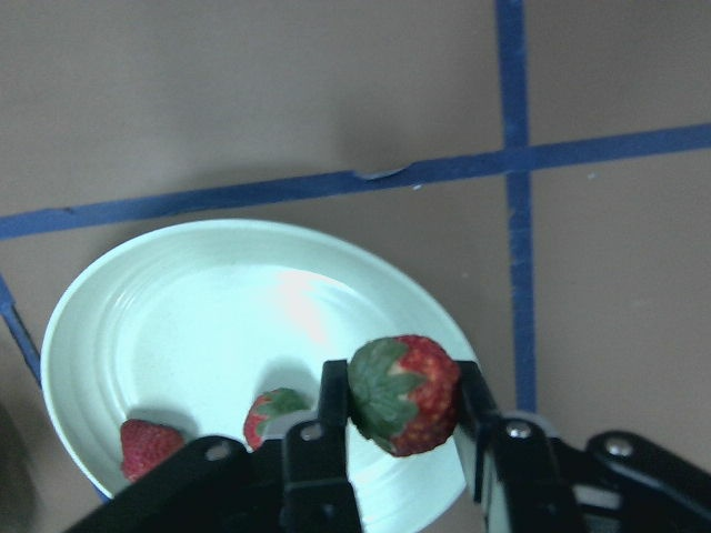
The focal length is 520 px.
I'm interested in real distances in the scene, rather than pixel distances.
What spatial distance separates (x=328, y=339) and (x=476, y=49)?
134 mm

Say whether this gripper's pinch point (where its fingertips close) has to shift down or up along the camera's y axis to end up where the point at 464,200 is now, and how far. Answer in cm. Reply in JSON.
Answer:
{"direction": "up", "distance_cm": 6.5}

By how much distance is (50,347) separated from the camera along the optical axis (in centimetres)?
22.2

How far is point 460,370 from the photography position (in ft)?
0.477

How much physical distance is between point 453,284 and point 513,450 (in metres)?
0.128

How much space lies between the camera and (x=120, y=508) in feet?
0.290

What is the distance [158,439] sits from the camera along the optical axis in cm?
25.2

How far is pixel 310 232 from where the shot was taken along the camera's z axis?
0.193 meters

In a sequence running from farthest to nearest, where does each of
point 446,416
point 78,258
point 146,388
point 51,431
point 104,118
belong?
1. point 51,431
2. point 146,388
3. point 78,258
4. point 104,118
5. point 446,416

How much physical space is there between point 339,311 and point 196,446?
125 mm

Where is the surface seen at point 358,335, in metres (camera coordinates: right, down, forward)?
(-0.003, 0.032, 0.233)

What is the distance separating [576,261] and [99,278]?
19.7 centimetres

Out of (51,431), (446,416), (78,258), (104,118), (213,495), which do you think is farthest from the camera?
(51,431)

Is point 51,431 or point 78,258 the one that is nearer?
point 78,258

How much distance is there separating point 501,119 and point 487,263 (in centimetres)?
6.1

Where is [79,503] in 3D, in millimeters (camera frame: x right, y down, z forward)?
(-167, 140, 303)

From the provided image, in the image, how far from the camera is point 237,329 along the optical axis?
0.235 metres

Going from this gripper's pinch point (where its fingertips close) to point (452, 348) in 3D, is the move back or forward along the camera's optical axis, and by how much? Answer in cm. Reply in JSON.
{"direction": "forward", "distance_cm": 6.0}

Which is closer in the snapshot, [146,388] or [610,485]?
[610,485]

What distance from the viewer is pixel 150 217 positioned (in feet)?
0.723

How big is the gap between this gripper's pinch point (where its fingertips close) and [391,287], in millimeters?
59

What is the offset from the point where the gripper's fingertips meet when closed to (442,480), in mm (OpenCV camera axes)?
(27, 68, 97)

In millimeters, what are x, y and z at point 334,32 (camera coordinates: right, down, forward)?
(-11, -83, 187)

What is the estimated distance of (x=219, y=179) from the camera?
0.211 m

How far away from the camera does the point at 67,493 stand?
0.300 metres

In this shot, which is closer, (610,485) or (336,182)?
(610,485)

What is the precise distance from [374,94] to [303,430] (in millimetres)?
131
